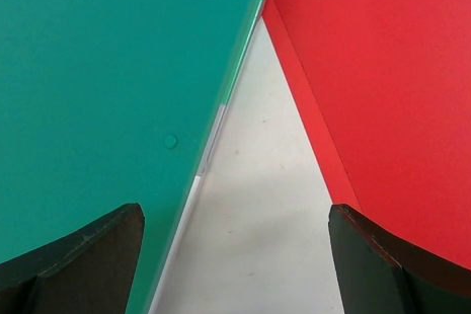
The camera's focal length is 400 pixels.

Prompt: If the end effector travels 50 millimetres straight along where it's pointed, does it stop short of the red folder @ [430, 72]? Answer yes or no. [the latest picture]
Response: yes

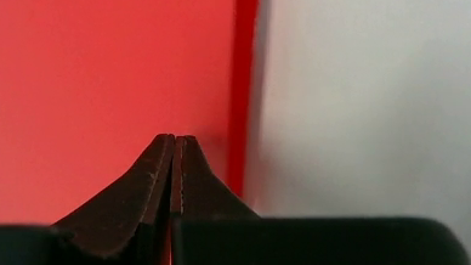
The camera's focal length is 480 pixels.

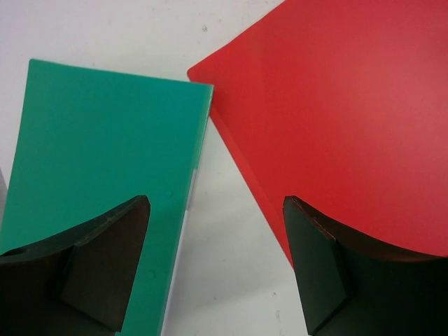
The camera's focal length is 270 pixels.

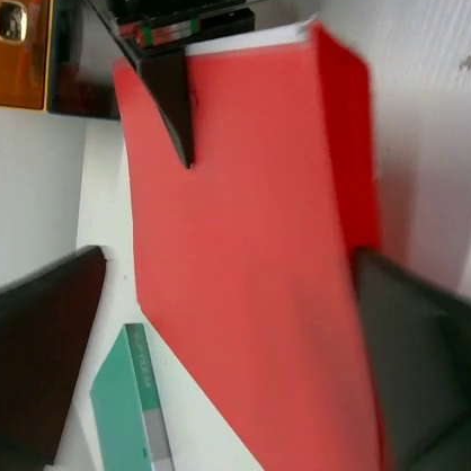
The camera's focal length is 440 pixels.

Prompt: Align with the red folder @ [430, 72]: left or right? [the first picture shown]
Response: For the red folder @ [430, 72], it's right.

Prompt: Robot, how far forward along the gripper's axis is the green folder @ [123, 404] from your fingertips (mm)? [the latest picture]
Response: The green folder @ [123, 404]: 40 millimetres.

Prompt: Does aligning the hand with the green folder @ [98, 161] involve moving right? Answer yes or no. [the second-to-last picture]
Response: no

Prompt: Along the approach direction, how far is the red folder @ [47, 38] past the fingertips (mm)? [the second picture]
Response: I'd say 63 millimetres.

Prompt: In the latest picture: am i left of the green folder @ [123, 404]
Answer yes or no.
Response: no

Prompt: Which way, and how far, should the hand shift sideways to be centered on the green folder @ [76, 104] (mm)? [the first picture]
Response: That's 101 millimetres left.

